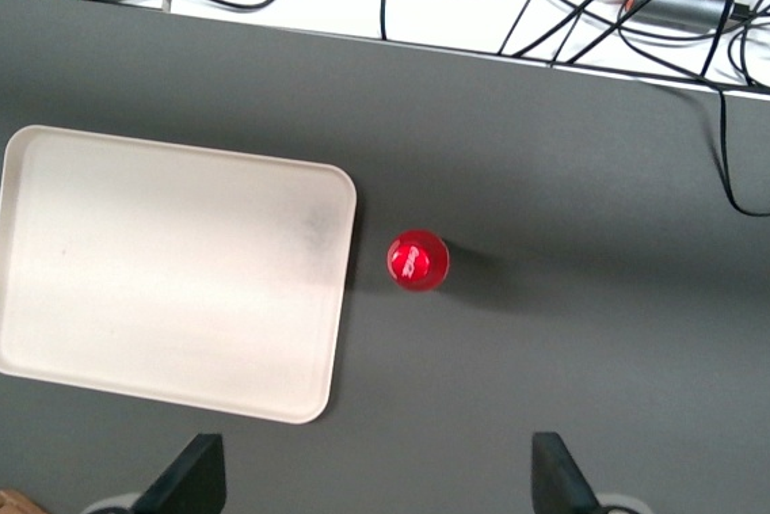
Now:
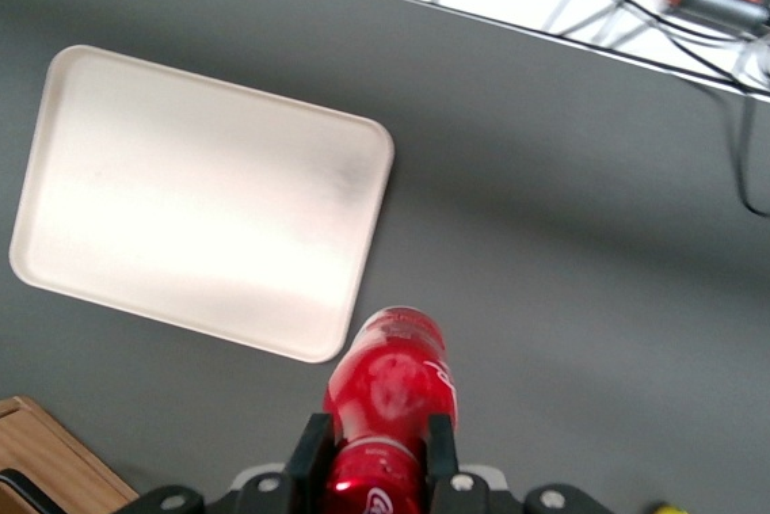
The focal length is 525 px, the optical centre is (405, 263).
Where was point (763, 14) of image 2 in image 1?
[726, 8]
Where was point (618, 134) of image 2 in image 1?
[591, 149]
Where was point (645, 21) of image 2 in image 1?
[604, 29]
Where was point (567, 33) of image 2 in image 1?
[524, 52]
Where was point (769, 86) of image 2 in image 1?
[742, 80]
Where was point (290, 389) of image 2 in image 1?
[281, 453]
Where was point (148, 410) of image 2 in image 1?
[137, 490]
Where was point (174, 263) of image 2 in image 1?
[148, 335]
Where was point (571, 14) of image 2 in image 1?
[526, 32]
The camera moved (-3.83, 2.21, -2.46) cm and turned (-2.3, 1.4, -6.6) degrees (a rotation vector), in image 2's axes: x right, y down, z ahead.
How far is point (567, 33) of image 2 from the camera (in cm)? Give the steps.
Match in image 1: (524, 52)
Lens distortion: small
With the camera's turn undone = (524, 52) rotated by (2.3, -1.4, 6.6) degrees = (537, 43)
Disparity in x = 537 - 567 = -30 px
Pixels from centre = 537 - 405 = 132 px
Depth = (focal length * move right - pixels from centre * move ahead) / disparity = (525 * (-3.83) - 132 * (-2.46)) / (-30) = (-2010.75 - (-324.72)) / (-30) = -1686.03 / (-30) = 56.2 cm
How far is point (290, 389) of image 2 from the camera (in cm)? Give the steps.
Match in image 1: (281, 453)
Lens distortion: small
With the camera's turn undone = (281, 453) rotated by (2.3, -1.4, 6.6) degrees = (249, 415)
Disparity in x = 249 - 290 = -41 px
Pixels from centre = 249 - 405 = -156 px
Depth = (focal length * move right - pixels from centre * move ahead) / disparity = (525 * (-3.83) - (-156) * (-2.46)) / (-41) = (-2010.75 - 383.76) / (-41) = -2394.51 / (-41) = 58.4 cm
